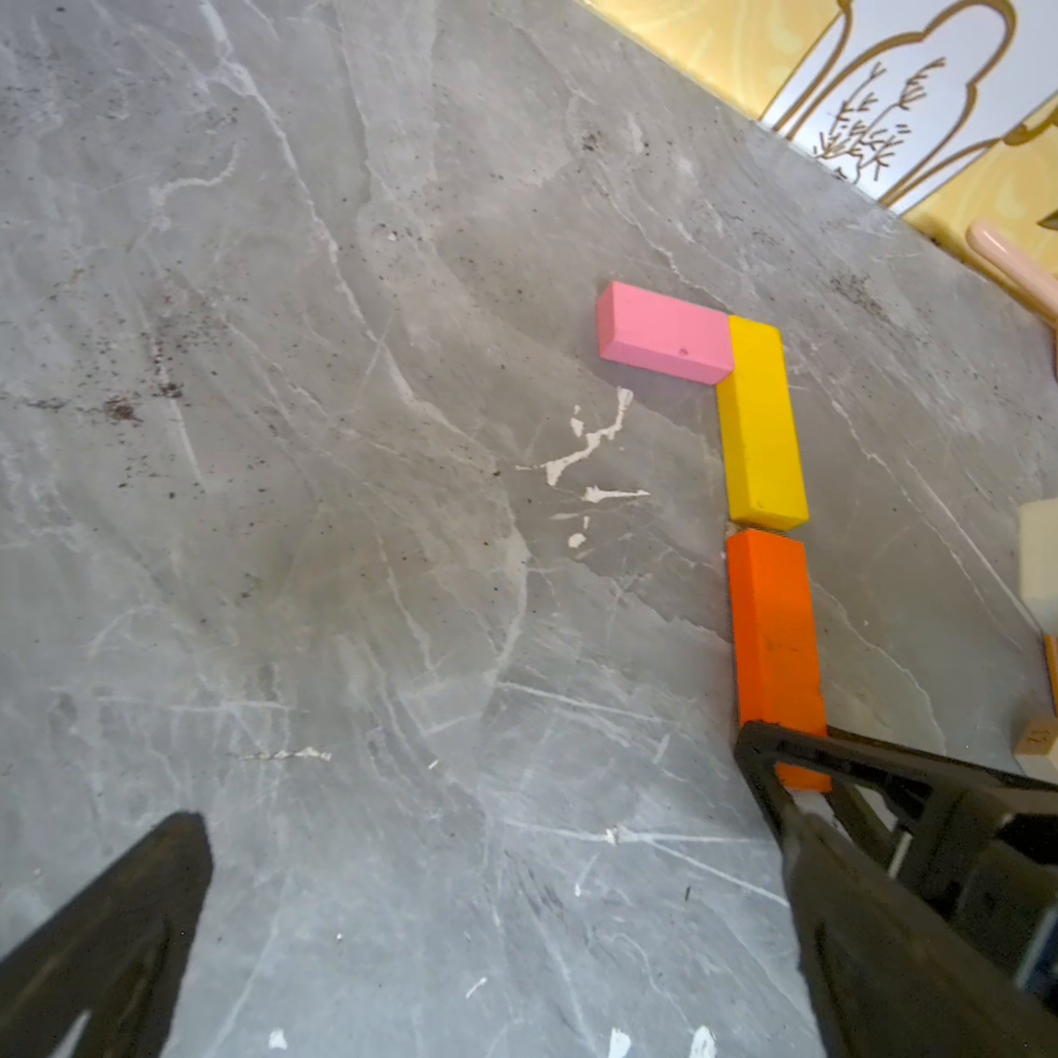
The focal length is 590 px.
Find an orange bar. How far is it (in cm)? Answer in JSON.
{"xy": [776, 655], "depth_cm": 22.3}
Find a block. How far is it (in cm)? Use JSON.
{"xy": [659, 332], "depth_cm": 25.4}
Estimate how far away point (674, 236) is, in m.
0.299
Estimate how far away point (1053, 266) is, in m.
0.407
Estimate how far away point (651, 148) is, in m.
0.315
